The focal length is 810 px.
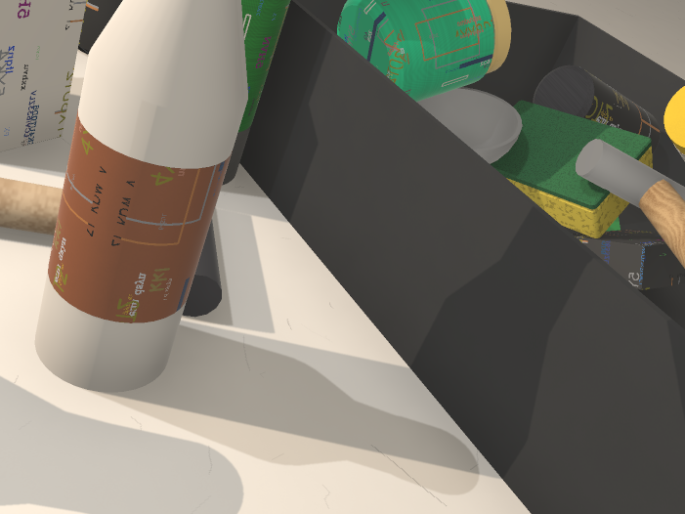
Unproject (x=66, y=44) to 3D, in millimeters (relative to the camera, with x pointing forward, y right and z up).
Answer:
(474, -161, 124)

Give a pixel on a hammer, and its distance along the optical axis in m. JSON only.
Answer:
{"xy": [673, 224], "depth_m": 0.499}

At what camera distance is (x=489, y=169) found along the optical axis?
0.387 m

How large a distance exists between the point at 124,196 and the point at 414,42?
29.4 cm

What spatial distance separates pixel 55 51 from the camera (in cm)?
46.9

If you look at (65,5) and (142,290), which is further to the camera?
(65,5)

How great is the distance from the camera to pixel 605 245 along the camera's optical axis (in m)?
0.552

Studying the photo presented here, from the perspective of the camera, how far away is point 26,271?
0.400 m

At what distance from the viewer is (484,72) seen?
585mm

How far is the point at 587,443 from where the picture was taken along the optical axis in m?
0.353

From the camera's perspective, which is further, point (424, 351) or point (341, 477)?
point (424, 351)

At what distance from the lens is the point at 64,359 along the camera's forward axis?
34.5 cm

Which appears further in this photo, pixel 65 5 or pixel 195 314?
pixel 65 5

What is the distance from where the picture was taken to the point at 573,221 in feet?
1.862

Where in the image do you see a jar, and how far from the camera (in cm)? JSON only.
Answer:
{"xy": [430, 30], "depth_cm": 54.0}

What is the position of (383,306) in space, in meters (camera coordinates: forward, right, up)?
(0.455, 0.023, -0.028)

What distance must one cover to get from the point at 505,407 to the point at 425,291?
0.246 ft

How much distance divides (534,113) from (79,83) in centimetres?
33.7

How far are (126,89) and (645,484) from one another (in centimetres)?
25.5
